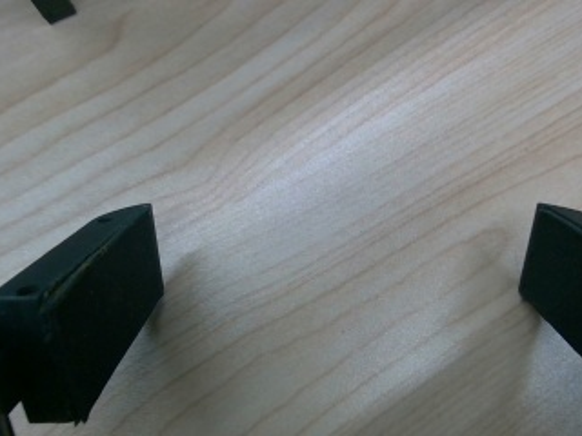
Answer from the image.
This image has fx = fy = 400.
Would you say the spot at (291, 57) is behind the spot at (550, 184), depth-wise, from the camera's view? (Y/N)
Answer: Y.
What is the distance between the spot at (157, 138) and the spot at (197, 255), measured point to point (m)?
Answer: 0.042 m.
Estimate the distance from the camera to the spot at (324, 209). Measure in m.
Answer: 0.115 m.
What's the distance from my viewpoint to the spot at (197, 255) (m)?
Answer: 0.111 m.
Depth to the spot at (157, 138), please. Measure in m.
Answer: 0.126 m.
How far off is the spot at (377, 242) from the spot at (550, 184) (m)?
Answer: 0.057 m.
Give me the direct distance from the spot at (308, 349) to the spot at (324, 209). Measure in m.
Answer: 0.039 m.
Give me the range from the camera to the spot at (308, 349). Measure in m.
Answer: 0.102 m.
